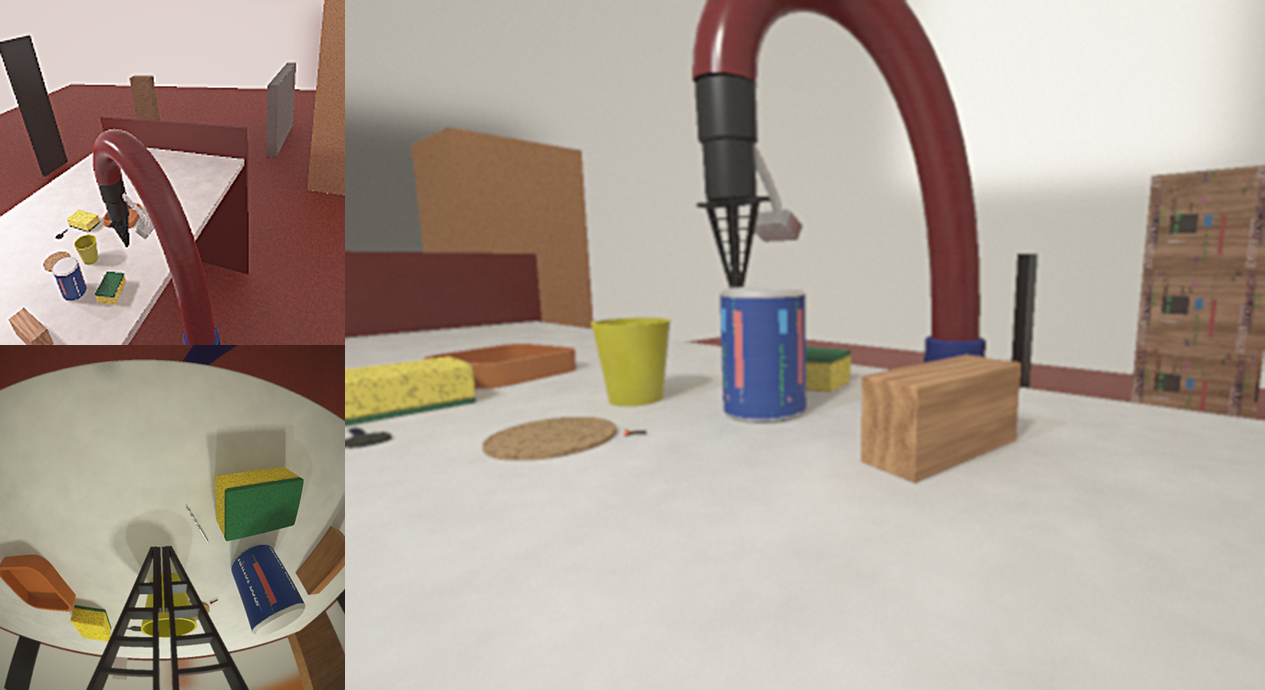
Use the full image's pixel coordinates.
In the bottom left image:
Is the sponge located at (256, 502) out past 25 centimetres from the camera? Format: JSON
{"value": false}
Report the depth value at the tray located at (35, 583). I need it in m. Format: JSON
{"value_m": 0.258}
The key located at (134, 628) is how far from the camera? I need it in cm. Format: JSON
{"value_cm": 36.4}
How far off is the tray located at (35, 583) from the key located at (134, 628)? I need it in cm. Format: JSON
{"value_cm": 24.1}
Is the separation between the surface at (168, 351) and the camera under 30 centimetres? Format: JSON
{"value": false}
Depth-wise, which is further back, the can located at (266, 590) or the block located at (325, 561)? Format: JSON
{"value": "block"}
